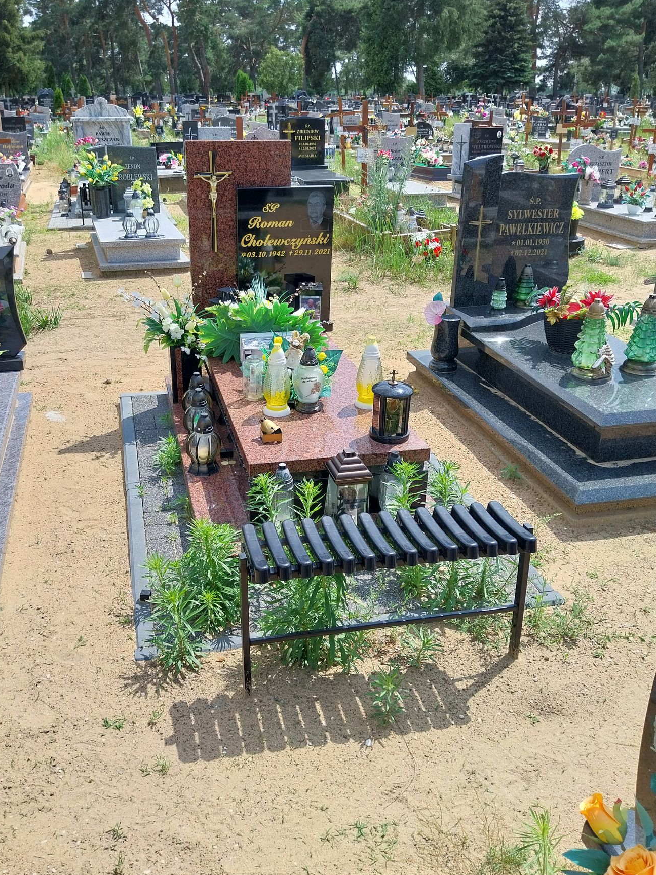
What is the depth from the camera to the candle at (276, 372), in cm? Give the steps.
Opposite edges: (276, 337), (276, 418)
True span across the line of sight: about 30.9 cm
Span in pixels = 418 - 337 = 81 px
Focal length: about 780 px
Distance from the camera = focal length * true span / span in pixels = 780 * 30.9 / 81 = 297.6 cm
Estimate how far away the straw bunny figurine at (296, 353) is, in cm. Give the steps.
Opposite edges: (302, 333), (291, 371)
True span across the line of sight: about 16.7 cm
Span in pixels = sqrt((302 - 291)^2 + (371 - 333)^2) = 40 px
Distance from the camera = focal length * true span / span in pixels = 780 * 16.7 / 40 = 325.6 cm
